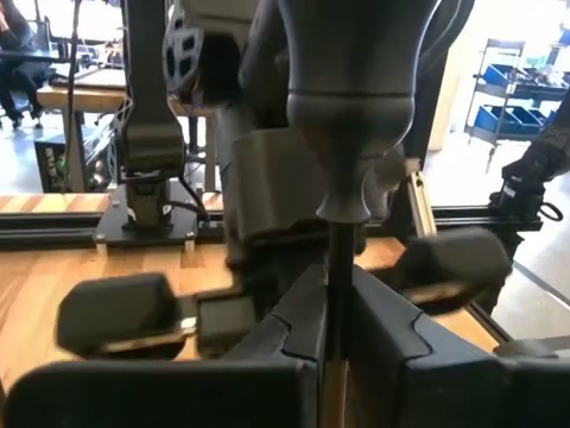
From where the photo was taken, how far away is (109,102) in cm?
150.3

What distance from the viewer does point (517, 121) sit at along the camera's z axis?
3.528 meters

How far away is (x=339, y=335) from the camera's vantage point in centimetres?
9.0

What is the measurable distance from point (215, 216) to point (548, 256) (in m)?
2.544

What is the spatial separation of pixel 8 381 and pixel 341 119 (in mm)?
370

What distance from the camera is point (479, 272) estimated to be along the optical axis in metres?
0.155

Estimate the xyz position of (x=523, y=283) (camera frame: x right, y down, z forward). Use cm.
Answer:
(133.2, 38.8, 207.9)

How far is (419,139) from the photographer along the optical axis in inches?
21.35

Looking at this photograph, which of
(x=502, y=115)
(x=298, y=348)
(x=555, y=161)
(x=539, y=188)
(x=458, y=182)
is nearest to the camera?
(x=298, y=348)

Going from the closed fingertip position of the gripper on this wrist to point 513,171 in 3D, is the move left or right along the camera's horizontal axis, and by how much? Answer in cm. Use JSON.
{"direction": "right", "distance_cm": 37.2}

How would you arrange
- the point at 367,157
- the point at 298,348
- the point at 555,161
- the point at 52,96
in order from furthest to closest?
the point at 52,96 > the point at 555,161 > the point at 367,157 > the point at 298,348

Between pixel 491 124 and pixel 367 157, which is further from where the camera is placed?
pixel 491 124

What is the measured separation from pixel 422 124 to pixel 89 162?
179.0 cm

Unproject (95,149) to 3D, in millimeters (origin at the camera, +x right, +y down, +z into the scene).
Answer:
(-964, -330, 1998)

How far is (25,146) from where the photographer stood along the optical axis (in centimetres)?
345.0

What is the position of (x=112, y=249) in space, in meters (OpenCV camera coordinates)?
(-0.226, 0.046, 0.513)

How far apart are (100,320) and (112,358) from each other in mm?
15

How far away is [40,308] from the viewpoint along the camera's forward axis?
15.75 inches

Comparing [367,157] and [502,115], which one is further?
[502,115]

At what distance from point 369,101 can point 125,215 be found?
1.736 feet

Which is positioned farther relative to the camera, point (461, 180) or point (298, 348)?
point (461, 180)

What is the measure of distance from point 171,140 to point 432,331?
0.439 metres

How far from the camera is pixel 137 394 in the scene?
0.036m

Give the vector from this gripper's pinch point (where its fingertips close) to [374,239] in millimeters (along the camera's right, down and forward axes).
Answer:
(124, 19, 478)

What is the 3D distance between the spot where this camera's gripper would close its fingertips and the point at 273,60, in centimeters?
9.0

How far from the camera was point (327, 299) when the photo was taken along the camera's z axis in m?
0.085

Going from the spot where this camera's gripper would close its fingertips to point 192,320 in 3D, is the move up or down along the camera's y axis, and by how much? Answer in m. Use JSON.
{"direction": "down", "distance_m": 0.022}
